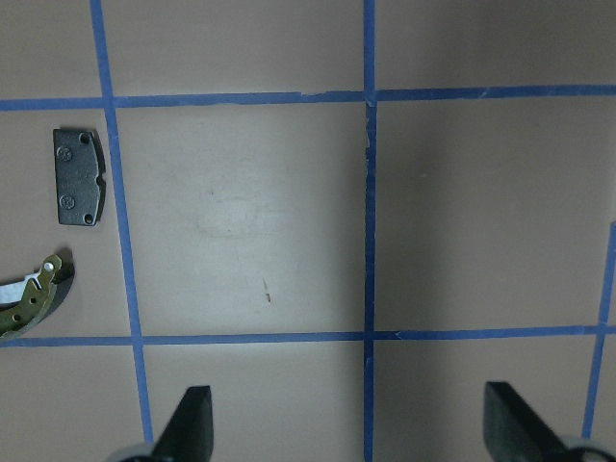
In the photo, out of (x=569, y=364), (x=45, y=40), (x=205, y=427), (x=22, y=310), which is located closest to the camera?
(x=205, y=427)

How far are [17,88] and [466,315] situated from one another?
48.3cm

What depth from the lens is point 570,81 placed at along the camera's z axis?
1.329 feet

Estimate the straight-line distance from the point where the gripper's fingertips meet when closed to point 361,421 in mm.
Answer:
364

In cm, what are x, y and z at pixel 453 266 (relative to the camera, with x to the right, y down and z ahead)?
(14.3, 3.3, 44.7)

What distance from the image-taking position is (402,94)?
1.339 ft

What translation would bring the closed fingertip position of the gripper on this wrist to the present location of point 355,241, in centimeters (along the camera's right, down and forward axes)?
(3.2, -4.9, 28.1)

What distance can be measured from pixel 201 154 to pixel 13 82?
181mm

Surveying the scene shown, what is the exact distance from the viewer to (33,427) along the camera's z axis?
492 millimetres

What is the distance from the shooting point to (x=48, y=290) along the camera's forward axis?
0.430m

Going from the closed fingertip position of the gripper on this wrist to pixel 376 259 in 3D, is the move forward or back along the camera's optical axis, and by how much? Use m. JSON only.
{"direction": "forward", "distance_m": 0.285}

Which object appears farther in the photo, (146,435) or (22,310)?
(146,435)

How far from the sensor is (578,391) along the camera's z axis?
1.575 feet

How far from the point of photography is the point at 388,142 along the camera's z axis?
16.47 inches

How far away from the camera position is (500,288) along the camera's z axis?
452mm

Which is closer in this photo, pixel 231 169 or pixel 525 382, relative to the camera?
pixel 231 169

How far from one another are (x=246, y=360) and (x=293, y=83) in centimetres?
28.4

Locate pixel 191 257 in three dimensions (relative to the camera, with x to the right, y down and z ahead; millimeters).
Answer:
(-119, 25, 445)

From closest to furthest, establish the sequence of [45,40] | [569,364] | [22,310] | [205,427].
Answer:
[205,427] < [45,40] < [22,310] < [569,364]

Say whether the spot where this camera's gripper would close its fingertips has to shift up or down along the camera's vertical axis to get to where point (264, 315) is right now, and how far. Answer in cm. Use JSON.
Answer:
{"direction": "down", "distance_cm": 2.7}

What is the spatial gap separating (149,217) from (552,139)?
0.391 meters

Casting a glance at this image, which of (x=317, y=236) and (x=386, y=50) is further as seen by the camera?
(x=317, y=236)

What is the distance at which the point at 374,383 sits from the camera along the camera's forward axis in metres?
0.478

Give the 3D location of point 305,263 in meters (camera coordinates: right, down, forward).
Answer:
(-0.005, 0.030, 0.447)

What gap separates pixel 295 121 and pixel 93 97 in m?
0.187

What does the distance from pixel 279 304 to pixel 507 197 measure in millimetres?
248

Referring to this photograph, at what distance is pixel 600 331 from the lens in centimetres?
46.3
